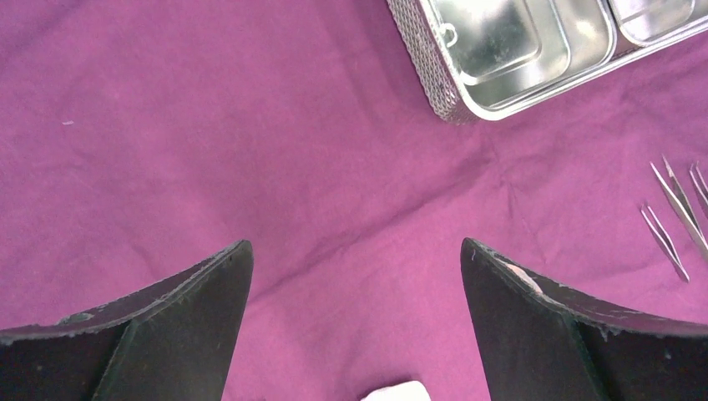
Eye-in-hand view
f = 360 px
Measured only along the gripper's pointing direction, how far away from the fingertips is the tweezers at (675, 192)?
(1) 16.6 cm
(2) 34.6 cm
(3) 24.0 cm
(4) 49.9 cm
1
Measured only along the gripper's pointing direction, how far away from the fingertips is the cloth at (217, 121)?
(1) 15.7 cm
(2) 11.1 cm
1
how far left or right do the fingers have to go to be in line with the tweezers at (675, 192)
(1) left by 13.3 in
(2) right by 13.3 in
2
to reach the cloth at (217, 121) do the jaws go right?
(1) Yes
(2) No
2
